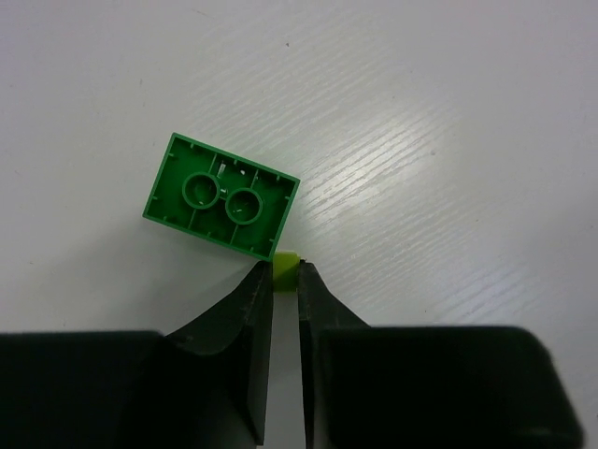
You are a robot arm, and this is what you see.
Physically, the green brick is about 0.046 metres in length.
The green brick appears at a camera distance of 0.129 metres.
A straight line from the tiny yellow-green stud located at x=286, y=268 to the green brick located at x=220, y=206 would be 0.037 metres long.
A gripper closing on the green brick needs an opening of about 0.030 metres.
